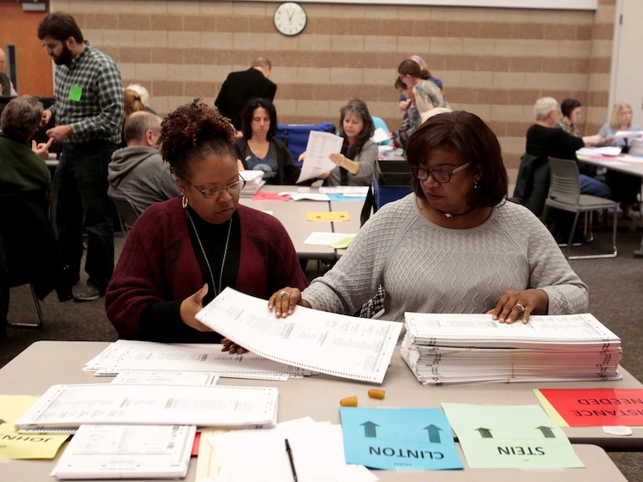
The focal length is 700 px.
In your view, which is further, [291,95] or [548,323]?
[291,95]

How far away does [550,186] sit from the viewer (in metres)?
5.99

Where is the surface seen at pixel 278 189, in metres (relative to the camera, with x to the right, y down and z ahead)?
(-0.28, -0.34, 4.58)

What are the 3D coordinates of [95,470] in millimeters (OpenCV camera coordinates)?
(-372, 377, 1149)

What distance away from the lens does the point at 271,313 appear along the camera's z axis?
1.67 m

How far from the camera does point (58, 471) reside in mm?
1146

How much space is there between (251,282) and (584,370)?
0.91 m

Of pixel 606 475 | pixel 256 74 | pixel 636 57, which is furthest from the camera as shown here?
pixel 636 57

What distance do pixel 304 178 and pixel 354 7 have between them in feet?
13.2

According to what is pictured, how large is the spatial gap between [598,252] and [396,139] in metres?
2.00

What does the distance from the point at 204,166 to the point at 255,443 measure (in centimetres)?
86

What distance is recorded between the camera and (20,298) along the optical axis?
4642 millimetres

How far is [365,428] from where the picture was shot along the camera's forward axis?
1319 millimetres

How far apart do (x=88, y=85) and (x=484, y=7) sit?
5245 millimetres

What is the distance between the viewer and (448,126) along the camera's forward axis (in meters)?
1.83

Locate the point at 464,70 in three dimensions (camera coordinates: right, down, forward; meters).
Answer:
(1.68, -2.00, 8.16)

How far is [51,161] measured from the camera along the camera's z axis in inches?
217

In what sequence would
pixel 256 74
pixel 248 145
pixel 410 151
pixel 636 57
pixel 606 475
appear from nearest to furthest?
pixel 606 475, pixel 410 151, pixel 248 145, pixel 256 74, pixel 636 57

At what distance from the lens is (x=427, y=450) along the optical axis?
4.11 feet

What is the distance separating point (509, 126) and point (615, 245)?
101 inches

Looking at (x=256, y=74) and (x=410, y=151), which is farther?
(x=256, y=74)

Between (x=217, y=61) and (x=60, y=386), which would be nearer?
(x=60, y=386)

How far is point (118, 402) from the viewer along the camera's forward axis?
1.36 metres
